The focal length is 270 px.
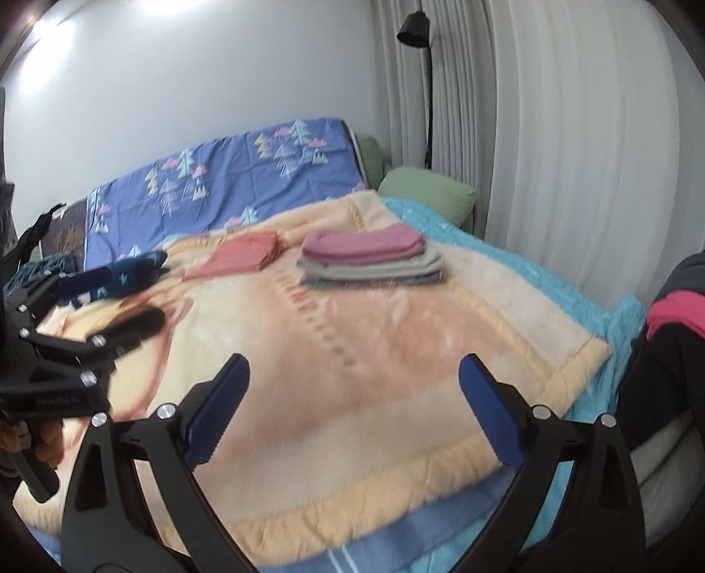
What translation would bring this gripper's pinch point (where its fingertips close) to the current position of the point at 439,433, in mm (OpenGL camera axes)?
(83, -114, -96)

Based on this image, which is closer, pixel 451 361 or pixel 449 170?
pixel 451 361

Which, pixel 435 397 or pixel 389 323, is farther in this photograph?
pixel 389 323

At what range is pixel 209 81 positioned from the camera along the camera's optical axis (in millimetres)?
968

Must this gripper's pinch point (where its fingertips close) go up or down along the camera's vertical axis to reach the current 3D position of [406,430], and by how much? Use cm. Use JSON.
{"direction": "down", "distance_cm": 11.1}

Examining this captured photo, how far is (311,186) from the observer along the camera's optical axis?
46.03 inches

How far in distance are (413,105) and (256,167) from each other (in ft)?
2.673

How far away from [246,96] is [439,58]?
95.7 cm

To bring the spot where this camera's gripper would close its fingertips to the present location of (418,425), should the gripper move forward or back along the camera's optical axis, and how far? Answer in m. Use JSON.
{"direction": "forward", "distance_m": 0.106}

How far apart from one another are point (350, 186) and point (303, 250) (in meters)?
0.852

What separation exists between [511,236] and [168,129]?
64.82 inches

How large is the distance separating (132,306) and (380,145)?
1.449m

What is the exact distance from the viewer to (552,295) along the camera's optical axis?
1.442 ft

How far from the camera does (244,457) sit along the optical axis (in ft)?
0.690

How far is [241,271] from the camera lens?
0.526 metres

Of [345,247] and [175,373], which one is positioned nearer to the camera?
[175,373]

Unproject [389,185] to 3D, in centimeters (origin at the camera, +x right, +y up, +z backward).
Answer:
(16.4, 43.2, -118.9)

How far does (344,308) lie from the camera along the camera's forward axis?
38.9 cm

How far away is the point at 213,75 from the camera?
0.957m

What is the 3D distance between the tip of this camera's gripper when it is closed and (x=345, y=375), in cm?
17.8

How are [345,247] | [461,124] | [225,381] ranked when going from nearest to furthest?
1. [225,381]
2. [345,247]
3. [461,124]

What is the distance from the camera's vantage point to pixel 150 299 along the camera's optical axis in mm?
466

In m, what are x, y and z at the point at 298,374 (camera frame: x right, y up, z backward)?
(-0.064, -0.110, -0.295)

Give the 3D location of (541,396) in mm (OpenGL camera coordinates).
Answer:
(221, -138, -239)

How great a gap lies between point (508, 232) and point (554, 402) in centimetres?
79.8

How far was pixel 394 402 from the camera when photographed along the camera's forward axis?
0.855 feet

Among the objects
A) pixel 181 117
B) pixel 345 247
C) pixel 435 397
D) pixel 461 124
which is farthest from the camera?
pixel 181 117
